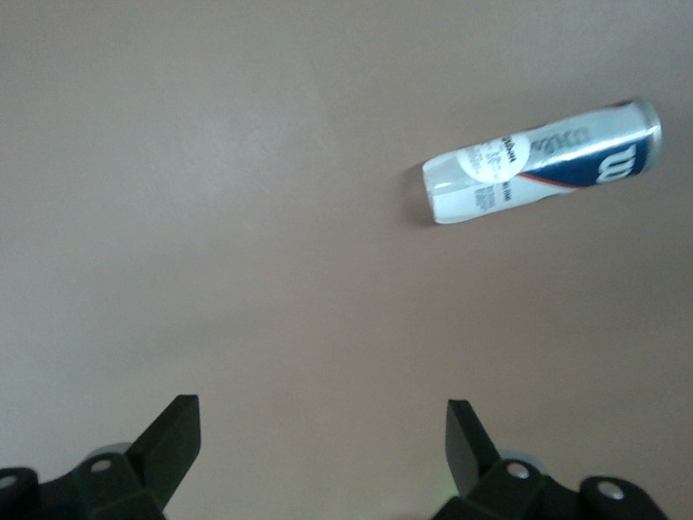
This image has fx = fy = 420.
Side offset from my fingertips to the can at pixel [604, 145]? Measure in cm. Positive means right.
25.2
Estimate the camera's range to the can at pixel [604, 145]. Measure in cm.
39.5
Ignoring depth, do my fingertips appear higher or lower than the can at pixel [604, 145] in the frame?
lower
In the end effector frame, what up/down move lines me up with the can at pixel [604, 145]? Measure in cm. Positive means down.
-15.4
